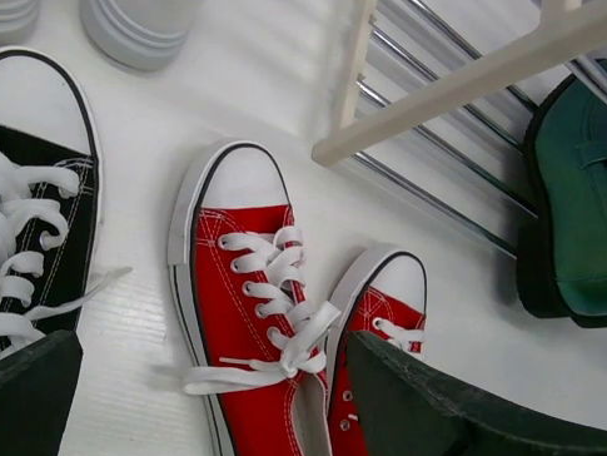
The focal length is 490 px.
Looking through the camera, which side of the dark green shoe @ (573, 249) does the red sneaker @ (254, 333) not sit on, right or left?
Right
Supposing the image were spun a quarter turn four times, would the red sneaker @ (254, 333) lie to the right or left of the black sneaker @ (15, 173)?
Right
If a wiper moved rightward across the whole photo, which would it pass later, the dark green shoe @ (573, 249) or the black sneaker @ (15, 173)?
The dark green shoe
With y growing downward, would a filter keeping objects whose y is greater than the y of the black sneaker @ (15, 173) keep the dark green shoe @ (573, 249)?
Yes
